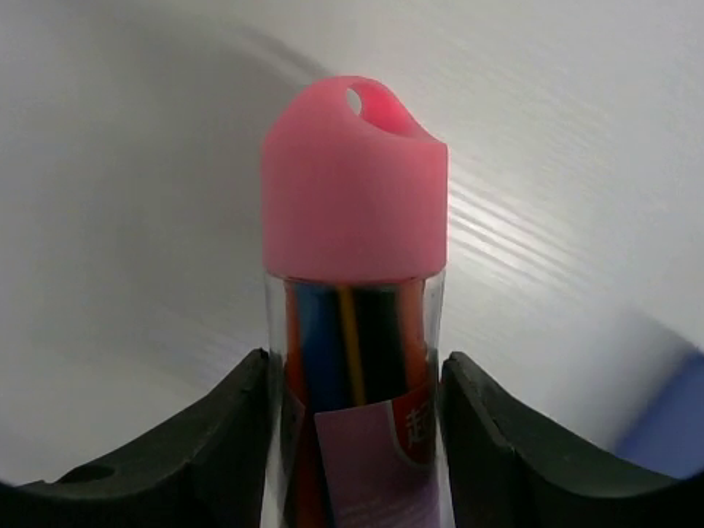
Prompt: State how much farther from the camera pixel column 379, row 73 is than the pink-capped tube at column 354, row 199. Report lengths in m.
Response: 0.065 m

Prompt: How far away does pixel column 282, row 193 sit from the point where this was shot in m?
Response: 0.122 m

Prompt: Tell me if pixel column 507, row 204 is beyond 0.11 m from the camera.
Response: Yes

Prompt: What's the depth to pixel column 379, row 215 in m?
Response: 0.119 m

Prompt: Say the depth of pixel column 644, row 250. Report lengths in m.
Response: 0.208 m

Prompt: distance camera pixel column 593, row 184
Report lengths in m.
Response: 0.199 m

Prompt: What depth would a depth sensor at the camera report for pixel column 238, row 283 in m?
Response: 0.196 m

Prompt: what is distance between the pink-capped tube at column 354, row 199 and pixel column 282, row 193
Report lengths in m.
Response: 0.016 m

